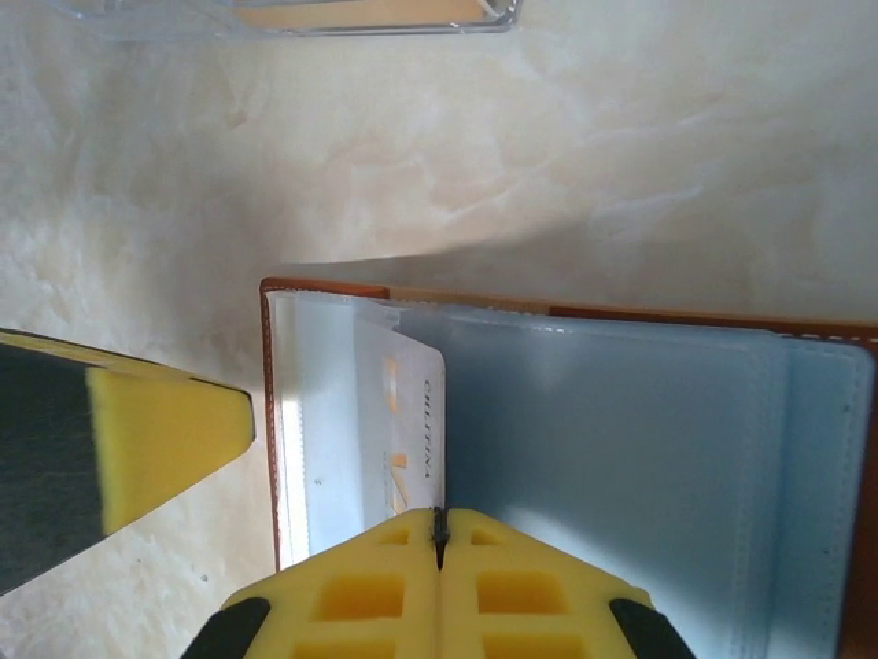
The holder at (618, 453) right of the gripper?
yes

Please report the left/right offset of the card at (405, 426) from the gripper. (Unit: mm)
8 millimeters left

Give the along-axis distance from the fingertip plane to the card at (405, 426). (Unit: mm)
36 millimeters

